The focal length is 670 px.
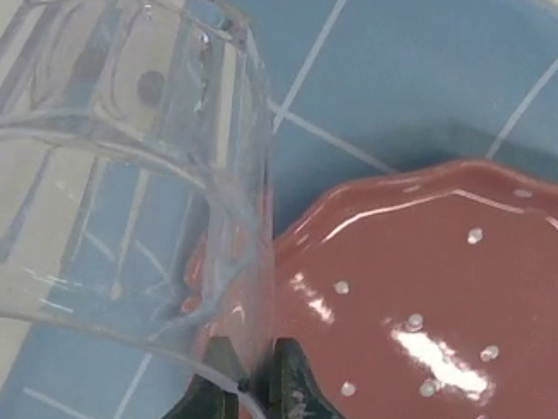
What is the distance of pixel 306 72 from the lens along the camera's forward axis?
0.871 feet

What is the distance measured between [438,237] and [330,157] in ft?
0.179

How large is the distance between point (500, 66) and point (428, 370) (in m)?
0.128

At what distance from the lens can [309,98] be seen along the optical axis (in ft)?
0.879

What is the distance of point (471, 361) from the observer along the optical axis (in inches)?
11.21

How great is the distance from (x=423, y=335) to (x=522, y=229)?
2.34 inches

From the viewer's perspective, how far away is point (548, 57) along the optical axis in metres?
0.261

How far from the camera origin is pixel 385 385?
11.30 inches

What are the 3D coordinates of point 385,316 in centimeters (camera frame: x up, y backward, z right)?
(-4.5, -28.0, 4.5)

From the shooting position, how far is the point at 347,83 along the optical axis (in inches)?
10.48

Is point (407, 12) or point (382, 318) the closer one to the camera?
point (407, 12)

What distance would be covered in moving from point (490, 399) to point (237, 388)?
8.46 inches

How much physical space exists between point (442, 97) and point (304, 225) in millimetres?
74

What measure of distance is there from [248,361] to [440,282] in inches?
6.82

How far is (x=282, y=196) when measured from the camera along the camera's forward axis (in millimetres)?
276

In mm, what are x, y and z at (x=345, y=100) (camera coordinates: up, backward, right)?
(42, -268, 26)

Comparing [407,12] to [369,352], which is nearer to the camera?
[407,12]

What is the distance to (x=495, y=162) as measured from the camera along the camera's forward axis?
0.832 feet

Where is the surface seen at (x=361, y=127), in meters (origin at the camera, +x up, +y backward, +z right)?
(0.032, -0.271, 0.033)

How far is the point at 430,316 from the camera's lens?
0.919 feet
